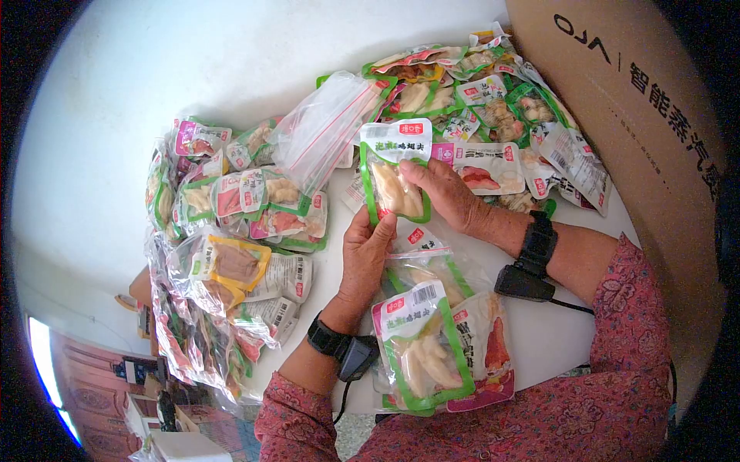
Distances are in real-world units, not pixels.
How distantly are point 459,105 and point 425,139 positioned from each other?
13.3 cm

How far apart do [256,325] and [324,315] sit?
0.480 ft

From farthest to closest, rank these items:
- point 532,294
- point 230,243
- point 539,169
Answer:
point 230,243
point 539,169
point 532,294

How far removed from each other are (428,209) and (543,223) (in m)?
0.144

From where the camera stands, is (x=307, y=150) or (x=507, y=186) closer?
(x=507, y=186)

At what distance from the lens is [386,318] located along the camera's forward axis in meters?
0.260

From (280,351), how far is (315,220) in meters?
0.241

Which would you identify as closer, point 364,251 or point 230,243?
point 364,251

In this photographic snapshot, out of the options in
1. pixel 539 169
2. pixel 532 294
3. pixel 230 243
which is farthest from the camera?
pixel 230 243

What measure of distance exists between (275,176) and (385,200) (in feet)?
0.721

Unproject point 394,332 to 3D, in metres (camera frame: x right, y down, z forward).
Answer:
(0.023, 0.111, 0.243)

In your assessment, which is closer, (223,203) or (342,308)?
(342,308)

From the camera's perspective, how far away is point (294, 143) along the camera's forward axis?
0.368m

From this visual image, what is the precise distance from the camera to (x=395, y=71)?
0.355 metres

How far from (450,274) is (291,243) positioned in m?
0.258

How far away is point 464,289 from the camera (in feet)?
0.856

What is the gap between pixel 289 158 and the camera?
372 mm

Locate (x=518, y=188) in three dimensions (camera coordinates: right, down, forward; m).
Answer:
(0.187, -0.055, 0.262)

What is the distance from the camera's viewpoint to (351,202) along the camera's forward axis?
39.1cm

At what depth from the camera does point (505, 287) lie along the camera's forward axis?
235 millimetres

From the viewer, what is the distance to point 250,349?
1.198 feet

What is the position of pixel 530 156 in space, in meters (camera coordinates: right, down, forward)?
(0.222, -0.106, 0.268)

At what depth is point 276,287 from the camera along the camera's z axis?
33.2cm
